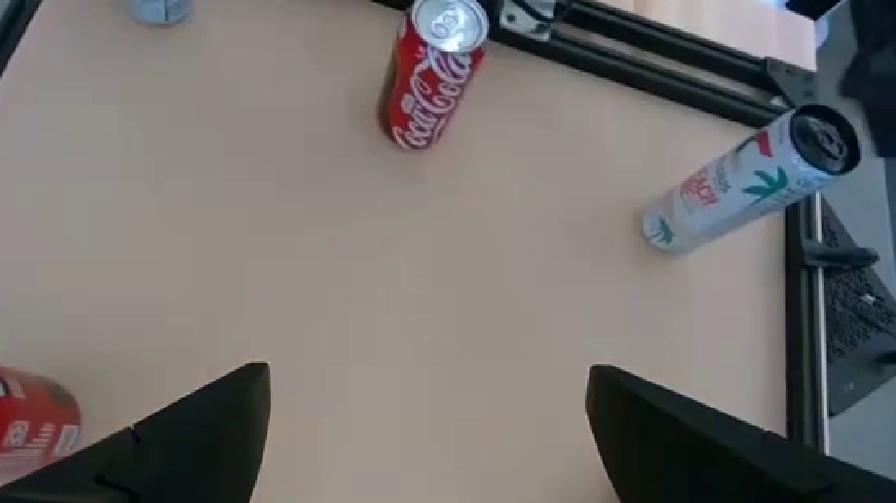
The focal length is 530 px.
Q: How far are the tips of the gripper jaws from the red cola can located at <443, 31>?
A: 0.318 metres
